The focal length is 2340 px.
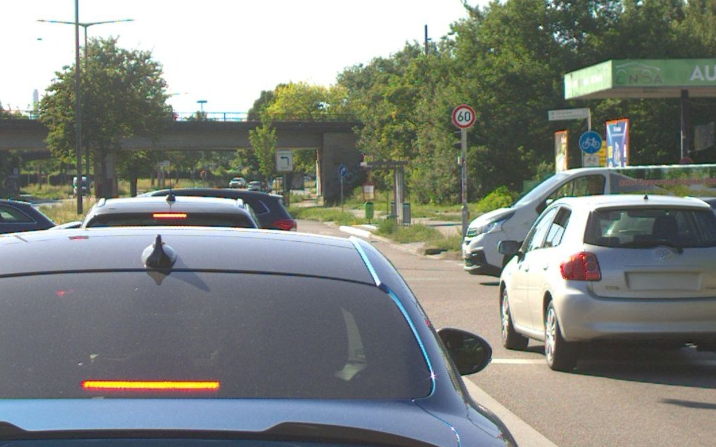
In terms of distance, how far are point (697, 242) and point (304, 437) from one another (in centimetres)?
1536

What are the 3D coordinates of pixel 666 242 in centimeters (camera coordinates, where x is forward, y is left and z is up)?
(1982, -260, -16)

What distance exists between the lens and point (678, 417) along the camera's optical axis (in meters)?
16.4

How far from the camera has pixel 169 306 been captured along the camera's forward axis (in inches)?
192

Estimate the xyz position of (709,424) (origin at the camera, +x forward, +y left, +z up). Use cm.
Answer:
(1597, -238, -136)

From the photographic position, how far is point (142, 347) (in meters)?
4.68

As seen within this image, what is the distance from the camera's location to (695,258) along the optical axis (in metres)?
19.6

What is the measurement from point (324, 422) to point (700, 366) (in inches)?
648

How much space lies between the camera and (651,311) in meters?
19.4

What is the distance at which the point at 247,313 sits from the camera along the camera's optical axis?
522 centimetres

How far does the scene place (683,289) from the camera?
19528 millimetres

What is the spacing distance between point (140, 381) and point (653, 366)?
16634mm

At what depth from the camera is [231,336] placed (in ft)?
16.7

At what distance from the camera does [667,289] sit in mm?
19511

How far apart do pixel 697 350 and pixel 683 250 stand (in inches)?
51.9

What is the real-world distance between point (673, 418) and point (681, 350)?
418 centimetres

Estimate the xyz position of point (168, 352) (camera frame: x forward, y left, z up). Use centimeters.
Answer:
(479, 39, -26)

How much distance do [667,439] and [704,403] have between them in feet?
8.77
